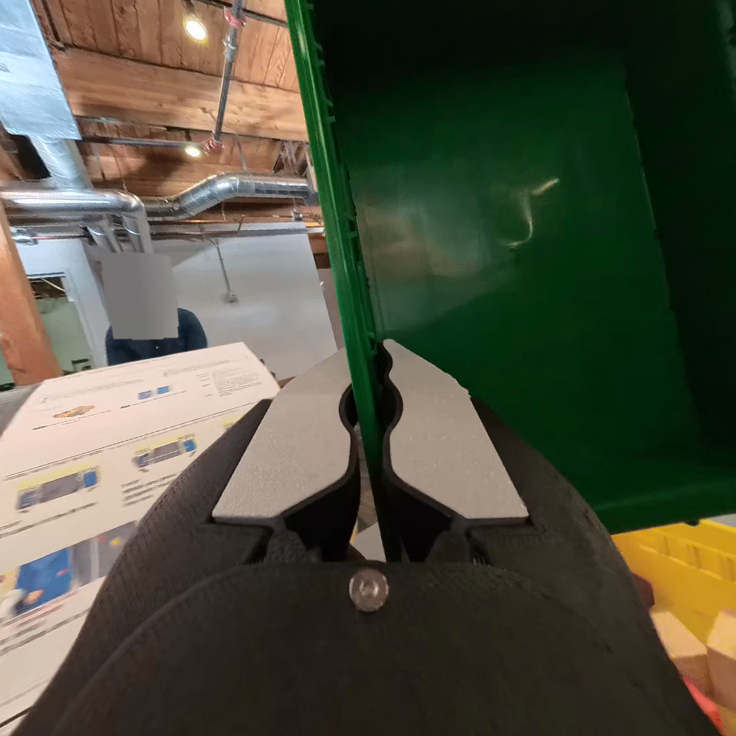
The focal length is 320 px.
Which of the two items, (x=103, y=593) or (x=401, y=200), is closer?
(x=103, y=593)

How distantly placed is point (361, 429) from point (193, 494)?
4.9 centimetres

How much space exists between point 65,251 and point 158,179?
1.174 metres

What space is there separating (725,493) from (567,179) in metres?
0.181

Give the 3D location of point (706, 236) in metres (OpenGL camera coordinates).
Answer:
(0.179, 0.069, -0.167)

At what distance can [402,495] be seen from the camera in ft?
0.223

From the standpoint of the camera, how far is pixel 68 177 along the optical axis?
2239mm

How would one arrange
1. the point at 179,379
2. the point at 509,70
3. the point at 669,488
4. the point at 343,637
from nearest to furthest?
the point at 343,637
the point at 669,488
the point at 509,70
the point at 179,379

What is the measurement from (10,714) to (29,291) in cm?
275.2

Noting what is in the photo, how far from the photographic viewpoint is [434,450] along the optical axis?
0.253 ft

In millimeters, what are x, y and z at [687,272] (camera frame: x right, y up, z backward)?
(180, 53, -178)

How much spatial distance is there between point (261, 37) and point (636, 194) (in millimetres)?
3404

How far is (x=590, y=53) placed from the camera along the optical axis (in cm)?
18.5

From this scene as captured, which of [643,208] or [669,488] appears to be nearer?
[669,488]

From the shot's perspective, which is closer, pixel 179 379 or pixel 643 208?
pixel 643 208

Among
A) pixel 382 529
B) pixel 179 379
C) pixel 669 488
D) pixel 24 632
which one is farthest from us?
pixel 179 379

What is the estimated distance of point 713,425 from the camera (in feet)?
0.574

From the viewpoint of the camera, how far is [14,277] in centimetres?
193.1

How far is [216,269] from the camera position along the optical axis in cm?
429.3

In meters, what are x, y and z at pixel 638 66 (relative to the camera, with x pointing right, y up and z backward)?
(0.152, 0.169, -0.178)

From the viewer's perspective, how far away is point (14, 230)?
2.810m

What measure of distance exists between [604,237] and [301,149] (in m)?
4.324

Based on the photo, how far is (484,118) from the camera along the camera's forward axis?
0.609ft
